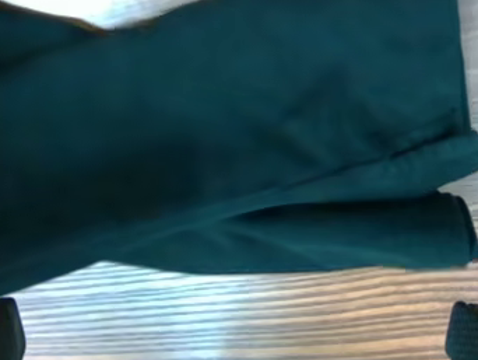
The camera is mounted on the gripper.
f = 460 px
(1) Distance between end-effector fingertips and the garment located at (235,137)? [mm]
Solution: roughly 146 millimetres
